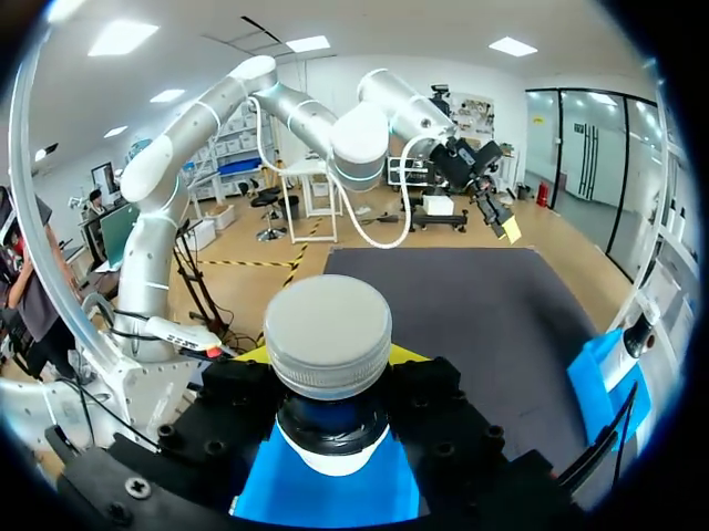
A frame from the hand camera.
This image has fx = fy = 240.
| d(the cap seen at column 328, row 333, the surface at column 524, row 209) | 4.20 m |
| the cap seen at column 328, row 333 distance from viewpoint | 0.07 m |
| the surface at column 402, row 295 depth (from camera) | 0.48 m |
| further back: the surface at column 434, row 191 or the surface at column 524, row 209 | the surface at column 524, row 209 |
